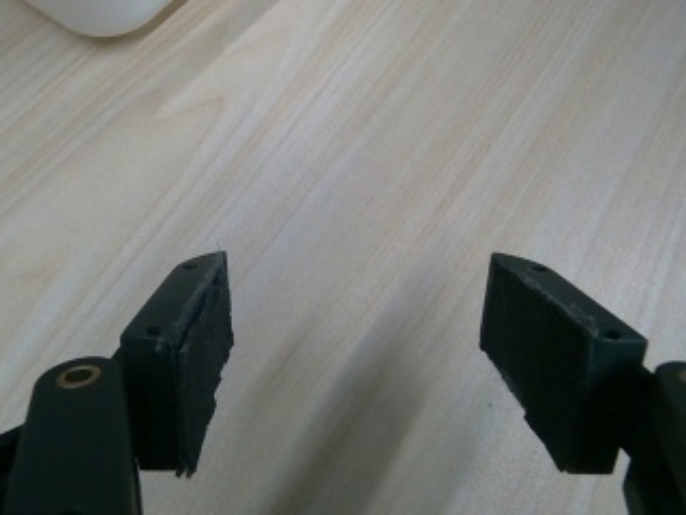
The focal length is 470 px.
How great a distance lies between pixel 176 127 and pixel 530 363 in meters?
0.133

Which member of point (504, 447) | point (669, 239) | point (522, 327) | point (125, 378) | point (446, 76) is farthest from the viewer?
point (446, 76)

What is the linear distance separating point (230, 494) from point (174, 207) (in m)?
0.086

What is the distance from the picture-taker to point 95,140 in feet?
0.509

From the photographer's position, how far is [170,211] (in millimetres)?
146

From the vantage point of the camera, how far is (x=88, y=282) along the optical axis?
0.137m

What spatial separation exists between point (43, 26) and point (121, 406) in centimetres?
17.9

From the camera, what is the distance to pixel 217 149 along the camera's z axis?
15.6 centimetres

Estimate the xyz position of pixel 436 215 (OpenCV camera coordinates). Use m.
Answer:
(0.029, -0.013, 0.150)

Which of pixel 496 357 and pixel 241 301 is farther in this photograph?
pixel 241 301

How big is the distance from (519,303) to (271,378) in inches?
2.81

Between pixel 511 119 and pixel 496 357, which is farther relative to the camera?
pixel 511 119

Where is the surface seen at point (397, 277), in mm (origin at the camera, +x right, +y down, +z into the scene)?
(16, 6, 142)

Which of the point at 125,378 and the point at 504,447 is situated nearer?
the point at 125,378

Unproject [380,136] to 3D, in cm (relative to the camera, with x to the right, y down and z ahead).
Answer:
(1.3, -4.1, 16.0)

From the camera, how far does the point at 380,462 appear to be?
123 millimetres

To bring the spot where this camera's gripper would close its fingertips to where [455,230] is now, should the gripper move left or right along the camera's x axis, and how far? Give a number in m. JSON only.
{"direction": "right", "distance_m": 0.032}

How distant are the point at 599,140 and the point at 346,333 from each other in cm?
11.0

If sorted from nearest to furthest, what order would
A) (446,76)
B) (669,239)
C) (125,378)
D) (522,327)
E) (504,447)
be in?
1. (125,378)
2. (522,327)
3. (504,447)
4. (669,239)
5. (446,76)

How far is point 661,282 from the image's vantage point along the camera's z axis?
14.5 cm

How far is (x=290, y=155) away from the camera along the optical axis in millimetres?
156

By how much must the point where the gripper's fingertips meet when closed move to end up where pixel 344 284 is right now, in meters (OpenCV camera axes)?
(-0.003, 0.000, 0.026)

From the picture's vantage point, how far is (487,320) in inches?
4.04

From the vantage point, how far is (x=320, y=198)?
15.1 cm

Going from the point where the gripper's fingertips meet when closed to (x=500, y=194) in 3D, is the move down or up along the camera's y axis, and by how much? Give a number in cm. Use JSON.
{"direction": "up", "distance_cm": 2.8}

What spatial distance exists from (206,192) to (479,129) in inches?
3.73

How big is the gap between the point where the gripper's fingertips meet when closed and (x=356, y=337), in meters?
0.026
